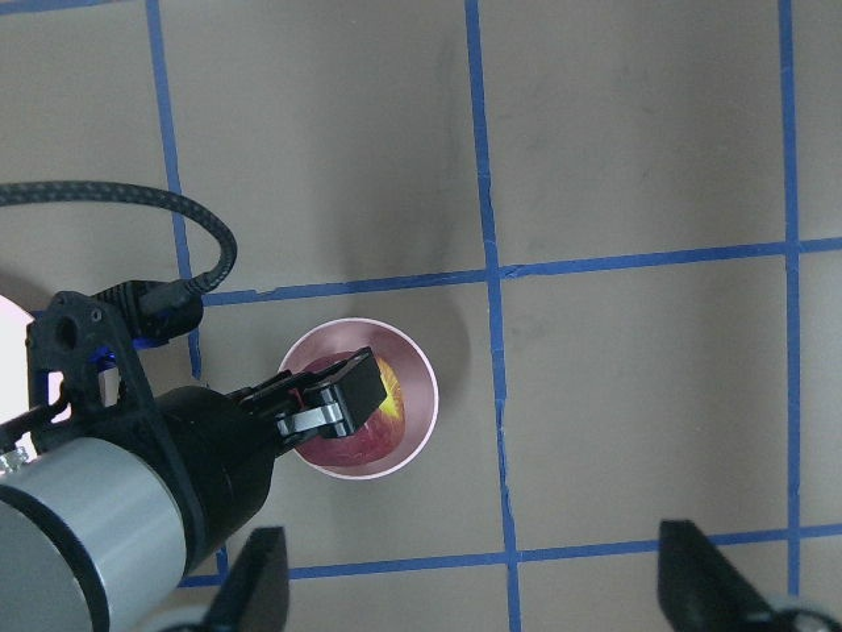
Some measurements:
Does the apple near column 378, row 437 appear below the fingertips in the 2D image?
no
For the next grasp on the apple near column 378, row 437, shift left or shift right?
left
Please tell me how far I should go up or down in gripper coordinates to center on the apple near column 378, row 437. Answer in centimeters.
down: 5.5cm
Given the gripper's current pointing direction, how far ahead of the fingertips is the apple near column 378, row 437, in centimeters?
roughly 26.8cm
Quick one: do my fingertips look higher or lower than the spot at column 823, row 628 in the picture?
higher
